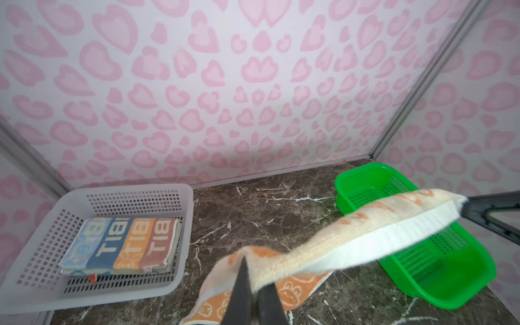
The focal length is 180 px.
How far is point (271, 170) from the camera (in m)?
0.761
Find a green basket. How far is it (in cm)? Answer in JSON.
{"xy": [443, 269], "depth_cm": 52.4}
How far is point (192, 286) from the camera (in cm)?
46.7
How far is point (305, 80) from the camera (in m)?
0.541
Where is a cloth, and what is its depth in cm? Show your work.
Position in the image: (116, 245)
Edges: (70, 246), (176, 246)
Span in pixels = 176 - 70 = 106 px
Actual span: about 26.5 cm
Distance = focal length * actual span / span in pixels = 180 * 26.5 / 106 = 45.0 cm
